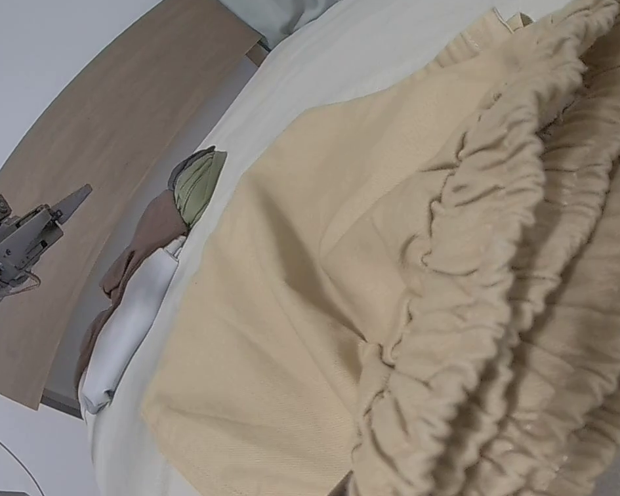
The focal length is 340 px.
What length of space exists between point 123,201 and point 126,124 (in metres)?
0.251

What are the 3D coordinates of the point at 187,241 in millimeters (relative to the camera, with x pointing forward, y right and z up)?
(537, -187, 11)

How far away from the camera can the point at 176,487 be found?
0.205 meters

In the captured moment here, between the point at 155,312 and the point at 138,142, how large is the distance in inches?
31.81

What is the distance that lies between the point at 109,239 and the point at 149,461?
0.883m

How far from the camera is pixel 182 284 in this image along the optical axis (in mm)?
440

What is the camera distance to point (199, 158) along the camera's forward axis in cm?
65.3

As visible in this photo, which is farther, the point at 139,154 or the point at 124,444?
the point at 139,154

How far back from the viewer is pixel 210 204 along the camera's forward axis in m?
0.544

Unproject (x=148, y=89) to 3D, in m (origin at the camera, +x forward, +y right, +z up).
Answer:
(1.118, -0.564, 0.525)

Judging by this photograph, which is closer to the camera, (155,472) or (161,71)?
(155,472)

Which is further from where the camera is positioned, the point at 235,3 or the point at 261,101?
the point at 235,3

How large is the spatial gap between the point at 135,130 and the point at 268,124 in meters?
0.775

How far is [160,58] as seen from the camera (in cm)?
115.1

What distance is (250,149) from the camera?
0.512 m

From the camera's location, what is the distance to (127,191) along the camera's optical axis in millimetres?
1042

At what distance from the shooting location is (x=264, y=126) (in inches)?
21.09

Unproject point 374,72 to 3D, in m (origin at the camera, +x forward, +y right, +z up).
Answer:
(0.305, 0.052, 0.167)

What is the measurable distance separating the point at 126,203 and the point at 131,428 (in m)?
0.847

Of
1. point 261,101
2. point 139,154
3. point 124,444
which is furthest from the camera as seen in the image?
point 139,154

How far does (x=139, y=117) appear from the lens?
1.092 metres

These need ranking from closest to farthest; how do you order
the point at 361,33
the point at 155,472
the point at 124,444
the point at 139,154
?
the point at 155,472 → the point at 124,444 → the point at 361,33 → the point at 139,154

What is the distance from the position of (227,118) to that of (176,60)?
0.403 meters
